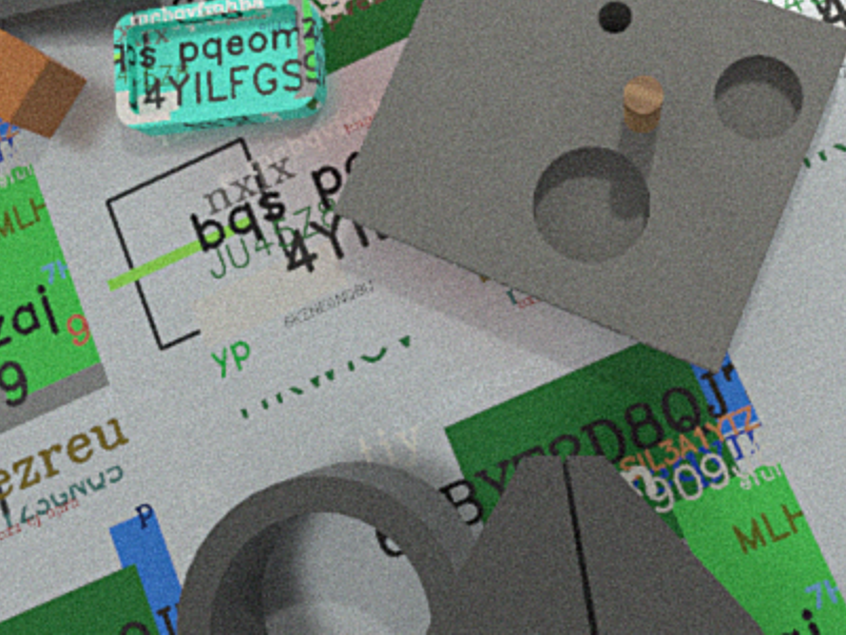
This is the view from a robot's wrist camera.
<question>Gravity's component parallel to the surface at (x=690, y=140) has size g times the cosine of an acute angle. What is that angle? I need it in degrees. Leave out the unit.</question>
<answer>90</answer>
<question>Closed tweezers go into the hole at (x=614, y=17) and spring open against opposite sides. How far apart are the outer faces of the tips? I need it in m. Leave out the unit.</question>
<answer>0.013</answer>
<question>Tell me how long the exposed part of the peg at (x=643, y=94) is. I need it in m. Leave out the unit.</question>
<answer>0.029</answer>
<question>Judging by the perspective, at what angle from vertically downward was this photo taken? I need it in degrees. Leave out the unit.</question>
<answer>12</answer>
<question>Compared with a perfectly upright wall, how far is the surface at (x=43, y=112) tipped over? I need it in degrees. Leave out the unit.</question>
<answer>0</answer>
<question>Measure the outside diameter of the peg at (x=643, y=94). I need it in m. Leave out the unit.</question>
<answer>0.013</answer>
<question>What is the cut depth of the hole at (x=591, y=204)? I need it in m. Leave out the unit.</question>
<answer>0.013</answer>
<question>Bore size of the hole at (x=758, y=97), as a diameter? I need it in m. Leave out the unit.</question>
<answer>0.031</answer>
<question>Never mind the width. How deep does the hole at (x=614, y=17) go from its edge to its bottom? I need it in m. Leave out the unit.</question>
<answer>0.025</answer>
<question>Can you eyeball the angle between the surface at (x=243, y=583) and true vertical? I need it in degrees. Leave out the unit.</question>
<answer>0</answer>
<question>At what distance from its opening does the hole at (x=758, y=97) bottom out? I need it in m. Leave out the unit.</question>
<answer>0.011</answer>
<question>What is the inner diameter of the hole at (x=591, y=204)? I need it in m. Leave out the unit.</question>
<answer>0.042</answer>
